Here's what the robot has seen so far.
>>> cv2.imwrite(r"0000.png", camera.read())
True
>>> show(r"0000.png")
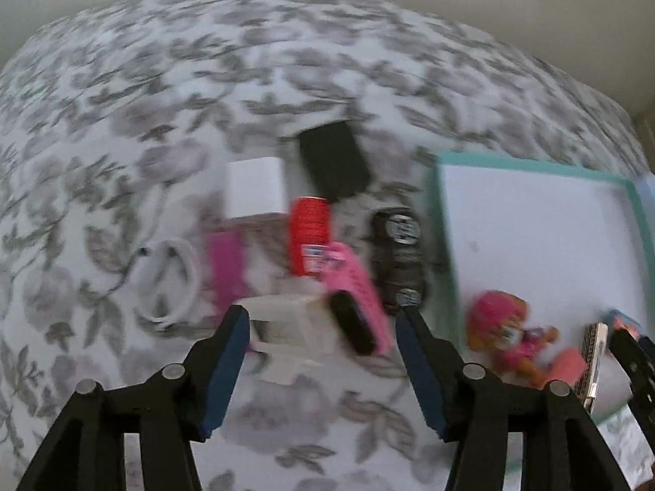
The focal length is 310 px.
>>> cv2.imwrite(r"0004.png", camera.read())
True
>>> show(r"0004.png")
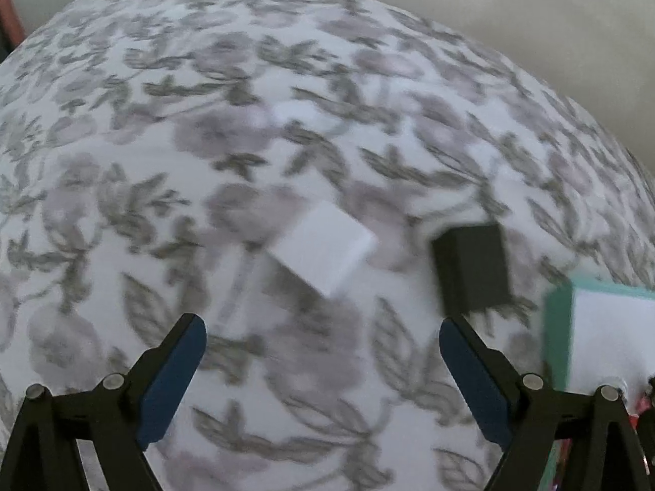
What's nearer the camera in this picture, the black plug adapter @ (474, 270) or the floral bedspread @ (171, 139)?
The black plug adapter, I think.

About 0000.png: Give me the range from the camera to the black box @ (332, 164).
Maybe 20 cm.

